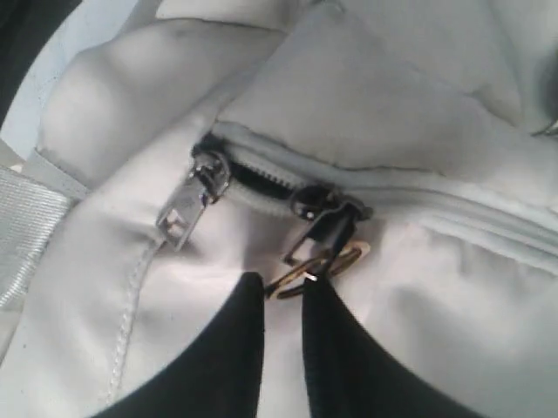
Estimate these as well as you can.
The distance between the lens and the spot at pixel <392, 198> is 120 millimeters.
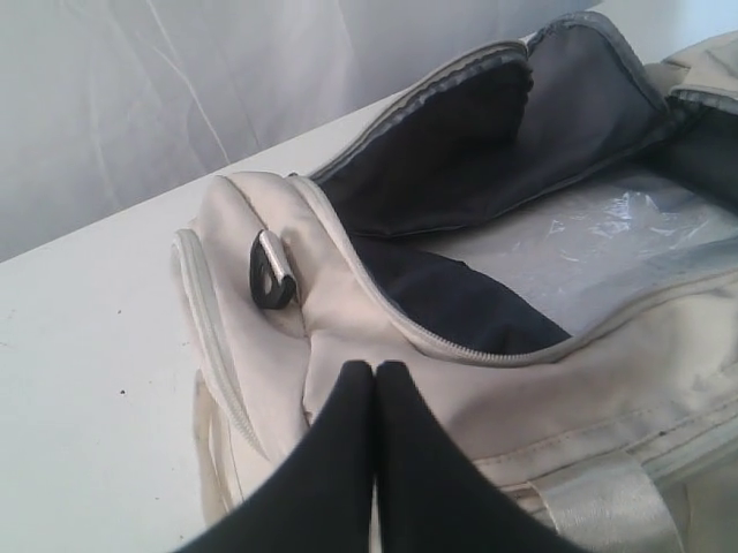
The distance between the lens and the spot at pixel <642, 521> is 168 millimeters.
